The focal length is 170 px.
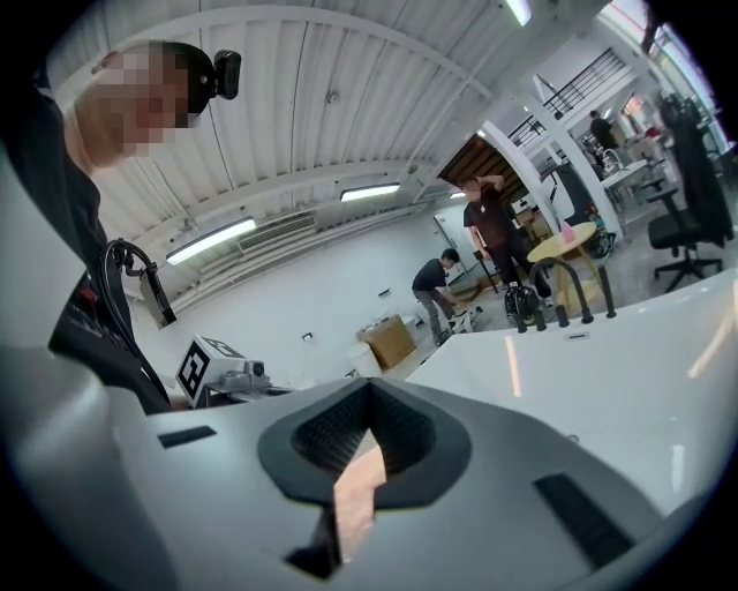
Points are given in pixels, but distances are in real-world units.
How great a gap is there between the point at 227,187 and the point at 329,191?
144.3cm

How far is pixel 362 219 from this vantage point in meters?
3.337

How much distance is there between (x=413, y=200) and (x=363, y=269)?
204.8 cm

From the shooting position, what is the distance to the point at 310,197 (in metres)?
2.346

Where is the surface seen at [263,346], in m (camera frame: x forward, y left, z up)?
(2.504, 1.726, -0.852)

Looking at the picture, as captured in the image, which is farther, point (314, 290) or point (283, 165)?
point (314, 290)

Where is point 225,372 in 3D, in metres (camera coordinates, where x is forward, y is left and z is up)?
(0.163, 0.173, -0.093)

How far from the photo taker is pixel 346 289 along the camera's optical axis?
330.3 centimetres

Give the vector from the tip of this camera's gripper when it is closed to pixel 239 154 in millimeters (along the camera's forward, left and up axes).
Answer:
(1035, 1221, 1361)

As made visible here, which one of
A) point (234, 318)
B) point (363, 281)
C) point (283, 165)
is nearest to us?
point (283, 165)

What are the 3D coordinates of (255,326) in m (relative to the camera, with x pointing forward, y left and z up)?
(2.536, 1.881, -0.524)

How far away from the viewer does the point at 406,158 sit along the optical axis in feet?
8.244

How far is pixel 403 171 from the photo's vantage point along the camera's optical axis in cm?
245.6

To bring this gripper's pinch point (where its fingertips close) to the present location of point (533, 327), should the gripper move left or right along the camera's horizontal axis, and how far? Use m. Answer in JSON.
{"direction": "right", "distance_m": 0.724}

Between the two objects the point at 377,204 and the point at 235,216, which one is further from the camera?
the point at 377,204

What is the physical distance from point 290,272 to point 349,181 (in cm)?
185.8

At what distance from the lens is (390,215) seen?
3671mm

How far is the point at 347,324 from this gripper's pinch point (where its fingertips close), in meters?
3.085

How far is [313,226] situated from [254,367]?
9.337ft

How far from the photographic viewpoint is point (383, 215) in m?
3.535

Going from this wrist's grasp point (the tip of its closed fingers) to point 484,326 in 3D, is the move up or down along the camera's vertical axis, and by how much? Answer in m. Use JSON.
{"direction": "down", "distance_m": 0.348}

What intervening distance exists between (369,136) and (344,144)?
0.360m

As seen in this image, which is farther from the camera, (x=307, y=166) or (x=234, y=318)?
(x=234, y=318)

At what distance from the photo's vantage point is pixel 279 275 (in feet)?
9.517

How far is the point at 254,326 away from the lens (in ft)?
8.299

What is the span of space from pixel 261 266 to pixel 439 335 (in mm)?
2958

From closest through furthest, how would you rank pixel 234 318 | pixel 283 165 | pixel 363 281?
pixel 283 165
pixel 234 318
pixel 363 281
